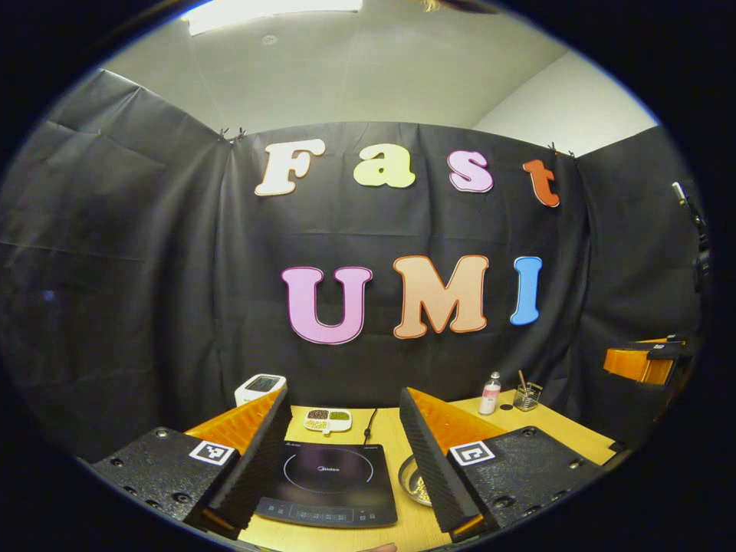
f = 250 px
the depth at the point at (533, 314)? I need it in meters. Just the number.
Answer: 0.804
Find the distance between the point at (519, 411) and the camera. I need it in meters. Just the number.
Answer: 0.620
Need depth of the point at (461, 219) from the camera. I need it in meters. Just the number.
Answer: 0.813
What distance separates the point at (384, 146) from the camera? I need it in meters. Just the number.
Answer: 0.824
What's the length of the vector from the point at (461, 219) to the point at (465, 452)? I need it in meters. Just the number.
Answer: 0.860
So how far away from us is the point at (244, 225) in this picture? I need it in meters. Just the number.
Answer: 0.789
